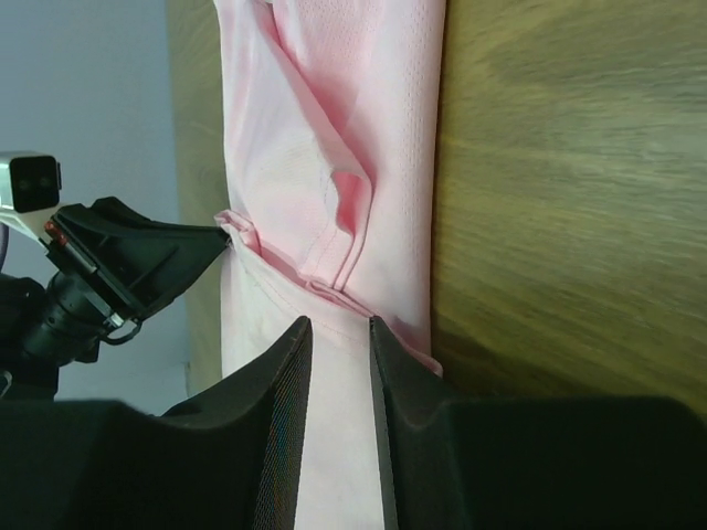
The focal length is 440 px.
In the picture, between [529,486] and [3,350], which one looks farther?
[3,350]

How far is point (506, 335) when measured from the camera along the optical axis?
10.5cm

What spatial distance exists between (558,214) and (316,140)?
0.320 ft

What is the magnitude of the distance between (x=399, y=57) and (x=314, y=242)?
0.09 m

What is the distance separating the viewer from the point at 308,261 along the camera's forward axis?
0.629 ft

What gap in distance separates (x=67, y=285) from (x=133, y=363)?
1.692 ft

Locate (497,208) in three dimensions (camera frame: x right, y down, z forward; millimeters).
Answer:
(33, -14, 103)

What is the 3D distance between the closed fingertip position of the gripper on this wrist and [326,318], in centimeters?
2.8

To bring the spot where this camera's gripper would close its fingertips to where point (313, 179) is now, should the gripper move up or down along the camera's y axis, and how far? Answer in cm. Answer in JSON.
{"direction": "up", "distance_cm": 5.5}

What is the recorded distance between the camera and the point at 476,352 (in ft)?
0.38

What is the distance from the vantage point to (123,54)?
63.7 centimetres

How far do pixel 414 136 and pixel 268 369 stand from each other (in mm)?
74

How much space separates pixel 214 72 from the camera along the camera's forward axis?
35.9cm

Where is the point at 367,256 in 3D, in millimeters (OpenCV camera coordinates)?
(4, -4, 153)

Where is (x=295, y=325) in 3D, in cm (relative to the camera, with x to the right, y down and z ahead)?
(-1.9, 1.8, 13.7)

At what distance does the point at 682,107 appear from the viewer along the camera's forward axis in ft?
0.22

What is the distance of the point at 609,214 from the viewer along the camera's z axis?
79 millimetres

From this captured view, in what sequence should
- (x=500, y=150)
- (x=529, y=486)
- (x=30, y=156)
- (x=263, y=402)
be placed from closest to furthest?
(x=529, y=486) → (x=263, y=402) → (x=500, y=150) → (x=30, y=156)

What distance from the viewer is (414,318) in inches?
5.22

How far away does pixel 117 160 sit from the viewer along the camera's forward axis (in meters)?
0.67

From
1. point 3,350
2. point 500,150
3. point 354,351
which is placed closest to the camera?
point 500,150

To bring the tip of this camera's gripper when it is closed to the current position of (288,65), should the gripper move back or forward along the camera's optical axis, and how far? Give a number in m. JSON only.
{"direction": "forward", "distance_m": 0.035}

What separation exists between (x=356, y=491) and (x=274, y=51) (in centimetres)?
19.3

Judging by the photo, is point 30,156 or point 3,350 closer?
point 30,156

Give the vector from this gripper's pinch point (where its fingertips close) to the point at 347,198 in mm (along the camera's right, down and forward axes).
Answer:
(3, -44, 4)

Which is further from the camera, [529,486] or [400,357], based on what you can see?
[400,357]

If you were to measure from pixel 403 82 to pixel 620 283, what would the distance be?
0.08 m
